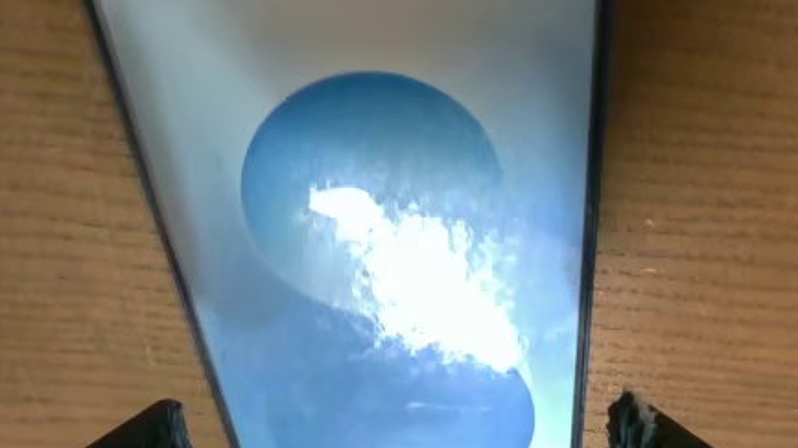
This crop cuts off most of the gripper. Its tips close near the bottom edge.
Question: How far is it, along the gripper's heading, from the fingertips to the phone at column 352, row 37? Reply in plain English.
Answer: Close to 0.019 m.

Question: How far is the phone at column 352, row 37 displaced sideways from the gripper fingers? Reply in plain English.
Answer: From here, 0.007 m to the left.

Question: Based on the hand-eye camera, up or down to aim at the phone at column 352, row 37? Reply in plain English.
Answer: Go up.

